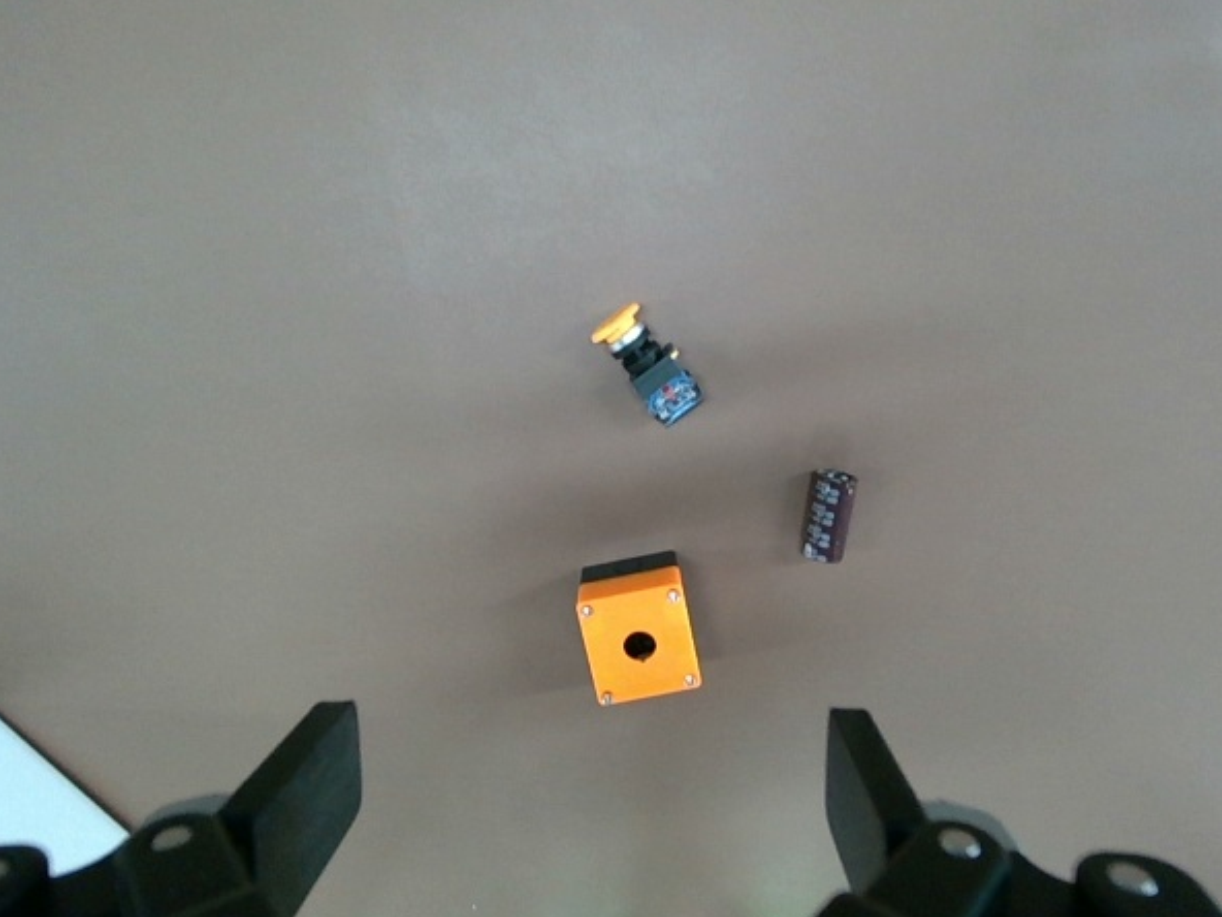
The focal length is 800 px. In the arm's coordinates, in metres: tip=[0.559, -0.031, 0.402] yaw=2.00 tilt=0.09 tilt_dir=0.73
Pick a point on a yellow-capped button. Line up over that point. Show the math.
Yellow-capped button: pixel (649, 364)
Going straight down, the gripper lands at: (617, 406)
Offset right in the picture ≈ 0.022 m
Offset up in the picture ≈ 0.033 m
Picture right, in the arm's axes = (cos(yaw), sin(yaw)) = (cos(2.00), sin(2.00)) = (-0.416, 0.909)
Picture up, in the arm's axes = (-sin(yaw), cos(yaw)) = (-0.909, -0.416)
Move = offset right × picture right + offset up × picture up = 0.022 × (-0.416, 0.909) + 0.033 × (-0.909, -0.416) = (-0.039, 0.006) m
Target = tip + move = (0.559, -0.031) + (-0.039, 0.006) = (0.520, -0.025) m
Length of the move = √((-0.039)² + 0.006²) = 0.039 m
Lined up before moving (within 0.02 m)? 0.039 ≥ 0.02, so no
